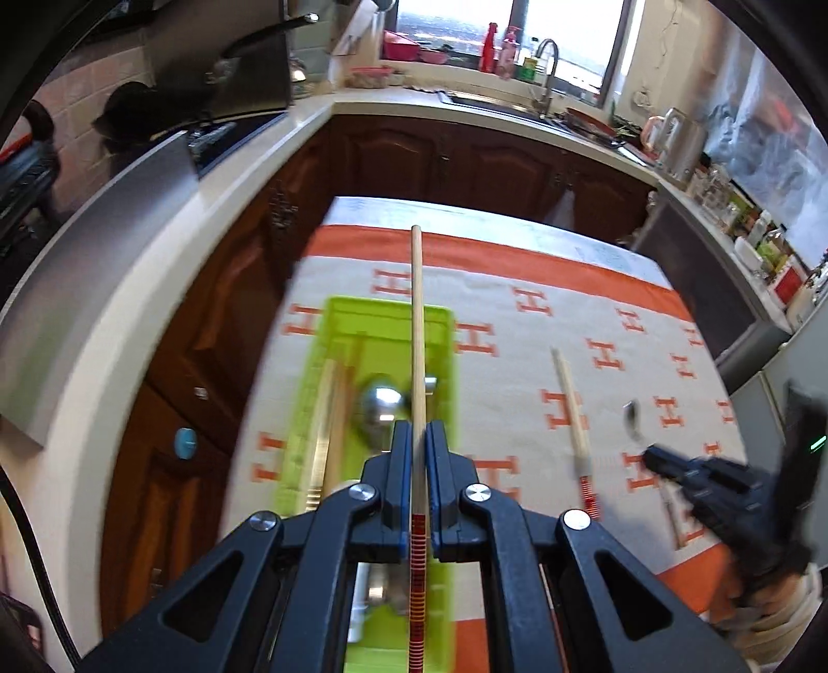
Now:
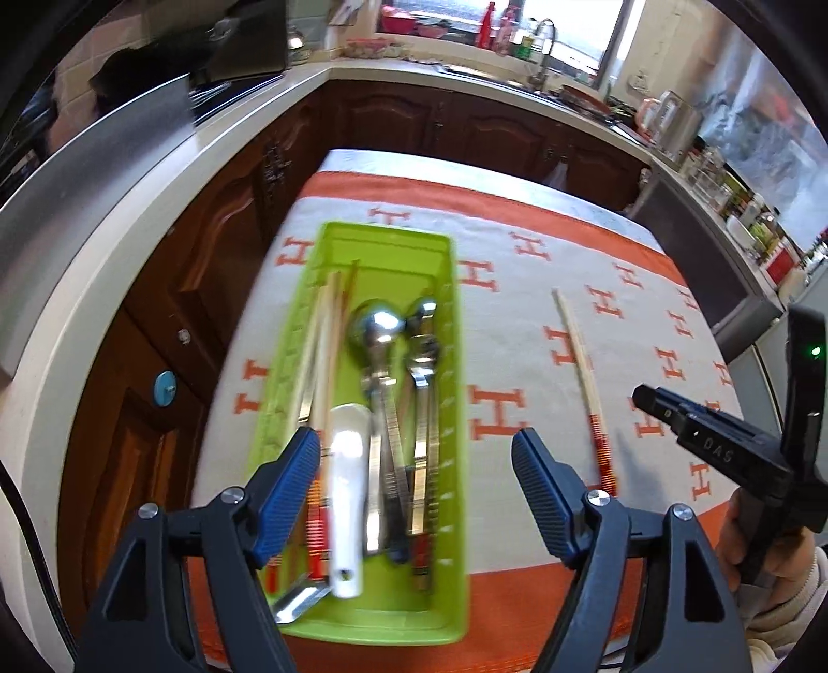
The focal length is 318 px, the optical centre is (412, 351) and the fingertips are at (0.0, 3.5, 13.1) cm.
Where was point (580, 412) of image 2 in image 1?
[572, 474]
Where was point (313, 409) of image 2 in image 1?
[324, 485]
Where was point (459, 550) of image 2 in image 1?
[448, 603]
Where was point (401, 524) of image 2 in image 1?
[400, 582]
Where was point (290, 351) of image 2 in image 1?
[300, 432]
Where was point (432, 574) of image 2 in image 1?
[425, 621]
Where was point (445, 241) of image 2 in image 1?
[444, 313]
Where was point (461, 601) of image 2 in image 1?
[449, 643]
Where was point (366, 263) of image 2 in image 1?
[371, 333]
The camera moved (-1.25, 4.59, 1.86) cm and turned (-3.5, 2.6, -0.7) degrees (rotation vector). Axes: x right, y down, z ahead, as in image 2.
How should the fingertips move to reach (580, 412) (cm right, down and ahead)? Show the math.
In image 1: (572, 474)
Lens distortion: too large to triangulate
Estimated depth ≈ 24.7 cm
Right of the camera ≈ 14.7 cm
Down from the camera ≈ 5.3 cm
Offset = (right, down, depth) - fingertips = (14.7, 5.3, 24.7) - (0.0, 3.5, 13.1) = (14.7, 1.8, 11.6) cm
Is that point where the fingertips would close? no
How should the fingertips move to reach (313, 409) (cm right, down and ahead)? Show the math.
In image 1: (324, 485)
Lens distortion: too large to triangulate
Estimated depth ≈ 19.8 cm
Right of the camera ≈ -6.4 cm
Down from the camera ≈ 3.8 cm
Offset = (right, down, depth) - fingertips = (-6.4, 3.8, 19.8) - (0.0, 3.5, 13.1) = (-6.4, 0.3, 6.7) cm
Is that point where the fingertips would close? no
